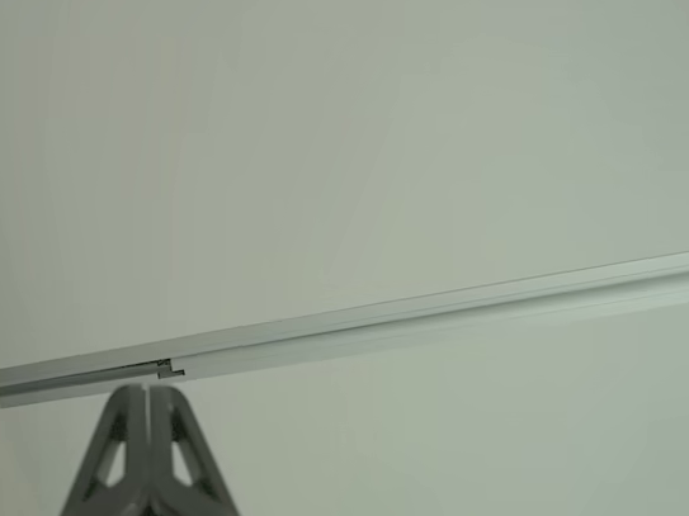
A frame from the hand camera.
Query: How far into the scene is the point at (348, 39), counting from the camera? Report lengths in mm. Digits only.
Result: 566
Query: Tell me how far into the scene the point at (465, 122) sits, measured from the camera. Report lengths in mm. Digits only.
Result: 617
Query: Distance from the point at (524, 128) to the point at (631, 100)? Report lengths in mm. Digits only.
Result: 93
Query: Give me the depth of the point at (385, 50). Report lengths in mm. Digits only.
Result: 577
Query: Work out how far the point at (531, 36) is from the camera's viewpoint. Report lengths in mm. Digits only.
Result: 603
